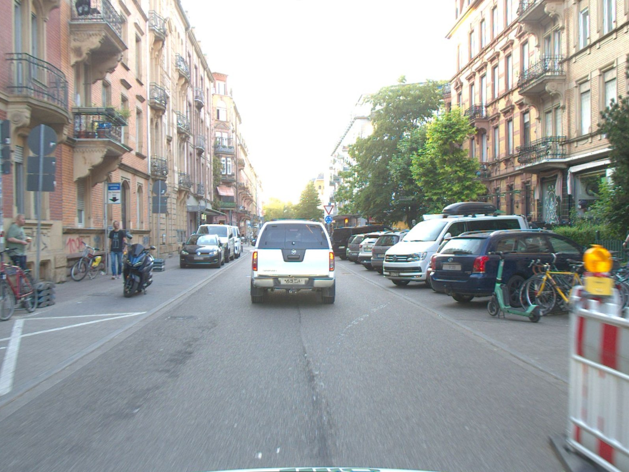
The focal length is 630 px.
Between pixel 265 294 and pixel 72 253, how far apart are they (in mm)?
8371

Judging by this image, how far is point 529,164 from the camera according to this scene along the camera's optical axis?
31.3 metres

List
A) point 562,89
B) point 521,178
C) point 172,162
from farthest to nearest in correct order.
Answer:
point 172,162 → point 521,178 → point 562,89

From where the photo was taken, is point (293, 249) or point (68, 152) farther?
point (68, 152)

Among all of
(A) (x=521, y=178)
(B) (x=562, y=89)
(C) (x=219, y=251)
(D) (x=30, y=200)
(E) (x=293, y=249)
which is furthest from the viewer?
(A) (x=521, y=178)

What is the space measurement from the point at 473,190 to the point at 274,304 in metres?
24.8

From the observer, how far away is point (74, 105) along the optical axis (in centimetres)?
1993

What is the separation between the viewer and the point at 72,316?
11187 millimetres

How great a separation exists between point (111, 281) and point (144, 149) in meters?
12.8

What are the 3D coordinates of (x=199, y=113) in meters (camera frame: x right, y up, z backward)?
(-9.40, 9.53, -51.62)

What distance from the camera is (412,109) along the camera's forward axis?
47039mm

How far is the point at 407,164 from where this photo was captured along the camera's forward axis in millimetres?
43309

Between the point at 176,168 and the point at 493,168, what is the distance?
65.1 ft

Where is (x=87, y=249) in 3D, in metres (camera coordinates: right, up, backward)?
(-7.63, -0.42, -21.11)

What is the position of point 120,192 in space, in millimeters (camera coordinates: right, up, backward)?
(-6998, 1508, -22732)

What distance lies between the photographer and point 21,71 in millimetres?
16211

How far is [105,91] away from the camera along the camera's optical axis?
24.7m

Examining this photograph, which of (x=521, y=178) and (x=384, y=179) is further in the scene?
(x=384, y=179)

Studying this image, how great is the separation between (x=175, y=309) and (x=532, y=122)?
26654 millimetres

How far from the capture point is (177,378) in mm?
6747

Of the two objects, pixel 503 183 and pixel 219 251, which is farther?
pixel 503 183

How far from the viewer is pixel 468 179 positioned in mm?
35981

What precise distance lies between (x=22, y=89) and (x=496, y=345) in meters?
13.4
